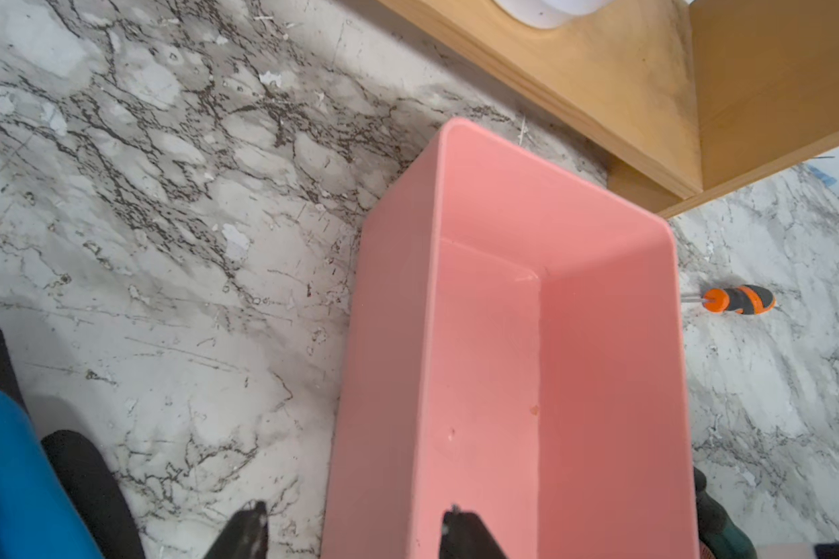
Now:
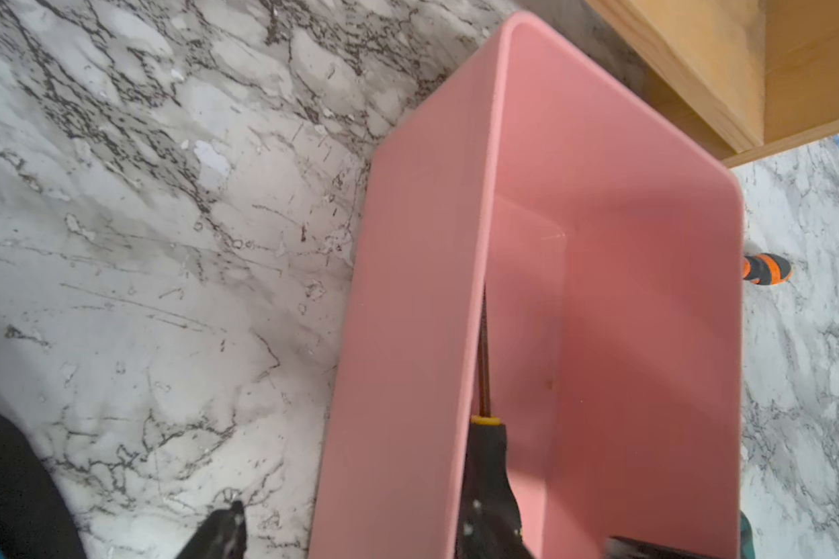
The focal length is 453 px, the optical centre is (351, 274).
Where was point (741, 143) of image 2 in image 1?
[684, 191]
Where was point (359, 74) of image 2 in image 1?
[350, 161]
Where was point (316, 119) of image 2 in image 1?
[316, 200]
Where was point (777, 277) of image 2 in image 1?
[759, 306]
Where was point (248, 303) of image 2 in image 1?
[265, 347]
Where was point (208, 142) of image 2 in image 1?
[232, 224]
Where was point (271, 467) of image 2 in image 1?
[288, 482]
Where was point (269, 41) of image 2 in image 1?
[277, 144]
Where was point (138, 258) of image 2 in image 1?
[181, 315]
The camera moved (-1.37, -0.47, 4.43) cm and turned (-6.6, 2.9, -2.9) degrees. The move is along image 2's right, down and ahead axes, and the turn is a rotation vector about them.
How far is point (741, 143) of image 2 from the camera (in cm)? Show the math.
Match in image 1: (684, 191)
Lens distortion: small
Corrected for the turn = (684, 191) rotated by (6.6, -2.9, 2.9) degrees = (663, 156)
Shift in x = 663 - 741 = -78 px
Pixels from centre = 663 - 351 = 312 px
Depth = (focal length × move right - pixels from centre × move ahead) / shift = (453 × (-1.37) - 312 × 4.43) / (-78) = (-620.61 - 1382.16) / (-78) = -2002.77 / (-78) = 25.7 cm
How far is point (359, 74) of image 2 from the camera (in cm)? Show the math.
Match in image 1: (350, 161)
Lens distortion: small, but non-square pixels can throw off triangulation
Depth by eye ≈ 20.8 cm
